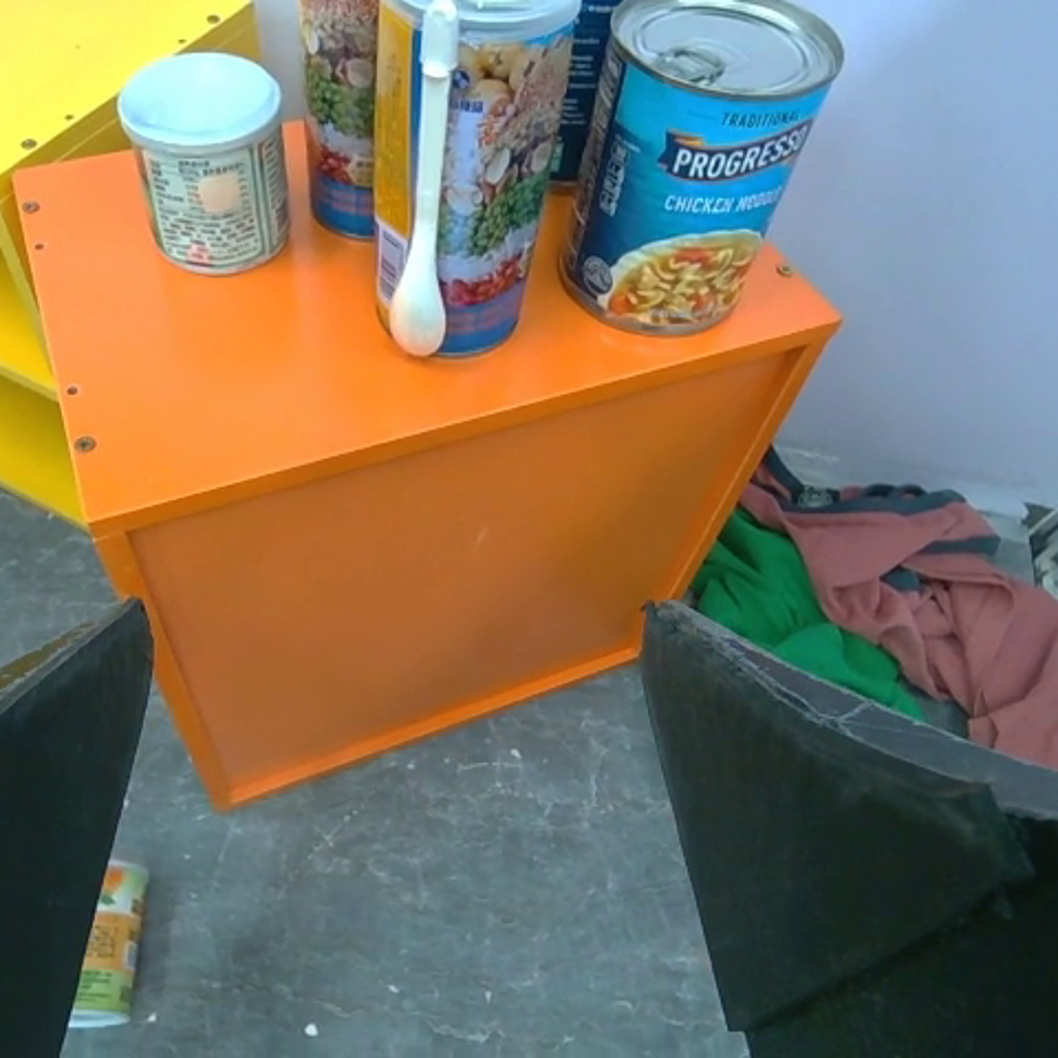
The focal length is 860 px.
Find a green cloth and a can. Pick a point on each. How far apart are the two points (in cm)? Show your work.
Green cloth: pixel (752, 585), depth ≈ 67.2 cm
Can: pixel (715, 87), depth ≈ 29.7 cm
Gap across the image ≈ 25.7 cm
Depth gap = 67.2 - 29.7 = 37.5 cm
Distance = sqrt(gap across the image^2 + depth gap^2) = sqrt(25.7^2 + 37.5^2) = 45.5 cm
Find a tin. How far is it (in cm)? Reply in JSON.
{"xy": [514, 56], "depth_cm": 26.8}
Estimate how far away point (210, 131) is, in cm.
34.5
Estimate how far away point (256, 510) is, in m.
0.351
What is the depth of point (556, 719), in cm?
64.5
